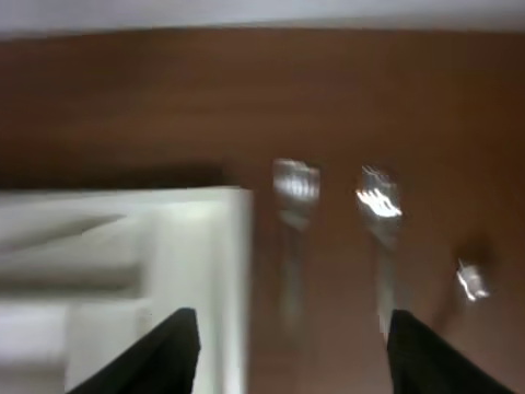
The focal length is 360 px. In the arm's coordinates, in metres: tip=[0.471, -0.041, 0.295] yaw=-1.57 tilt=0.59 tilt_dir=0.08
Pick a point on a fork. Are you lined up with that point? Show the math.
Fork: pixel (295, 175)
Where the gripper would land: (305, 270)
Gap right in the image: about -0.011 m
Gap up in the image: about 0.108 m
Image right, in the arm's axes = (cos(yaw), sin(yaw)) = (cos(-1.57), sin(-1.57)) = (0.001, -1.000)
Image up, in the arm's axes = (-sin(yaw), cos(yaw)) = (1.000, 0.001)
Move = gap right * image right + gap up * image up = -0.011 * (0.001, -1.000) + 0.108 * (1.000, 0.001) = (0.108, 0.011) m
Target = tip + move = (0.471, -0.041) + (0.108, 0.011) = (0.579, -0.030) m
Length of the move = sqrt(0.108^2 + 0.011^2) = 0.109 m
Lined up (within 0.02 m)? 0.109 >= 0.02, so no
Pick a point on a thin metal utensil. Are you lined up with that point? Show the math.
Thin metal utensil: pixel (377, 190)
Where the gripper would land: (305, 270)
Gap right in the image: about 0.082 m
Gap up in the image: about 0.090 m
Image right, in the arm's axes = (cos(yaw), sin(yaw)) = (cos(-1.57), sin(-1.57)) = (0.001, -1.000)
Image up, in the arm's axes = (-sin(yaw), cos(yaw)) = (1.000, 0.001)
Move = gap right * image right + gap up * image up = 0.082 * (0.001, -1.000) + 0.090 * (1.000, 0.001) = (0.090, -0.082) m
Target = tip + move = (0.471, -0.041) + (0.090, -0.082) = (0.561, -0.123) m
Length of the move = sqrt(0.090^2 + (-0.082)^2) = 0.122 m
Lined up (within 0.02 m)? 0.122 >= 0.02, so no
